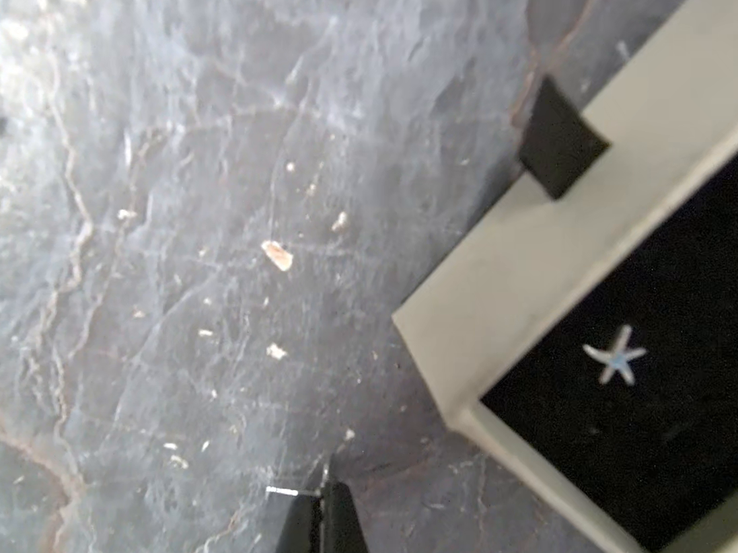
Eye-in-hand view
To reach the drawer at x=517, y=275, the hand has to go right.
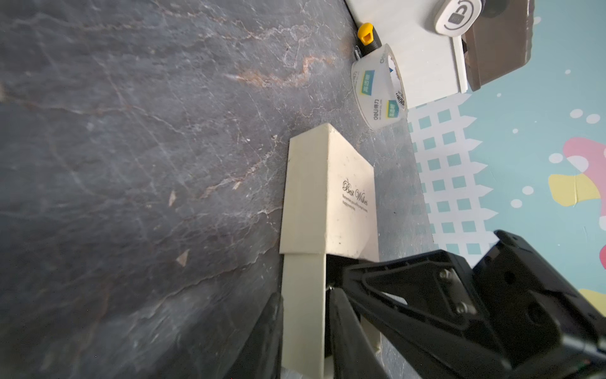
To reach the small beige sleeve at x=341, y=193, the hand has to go right.
